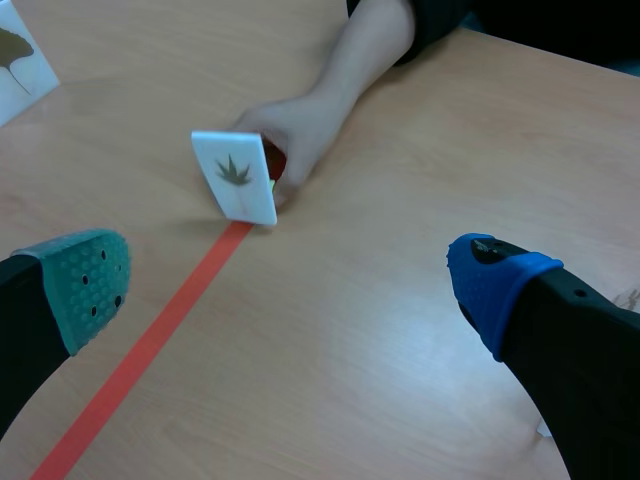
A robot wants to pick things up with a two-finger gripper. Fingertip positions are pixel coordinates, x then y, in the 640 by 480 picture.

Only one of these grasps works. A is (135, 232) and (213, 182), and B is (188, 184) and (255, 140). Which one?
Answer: B

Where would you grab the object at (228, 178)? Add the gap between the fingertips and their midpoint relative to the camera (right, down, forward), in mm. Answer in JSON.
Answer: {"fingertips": [[189, 155], [275, 170]], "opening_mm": 72, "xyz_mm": [-76, -60, 313]}

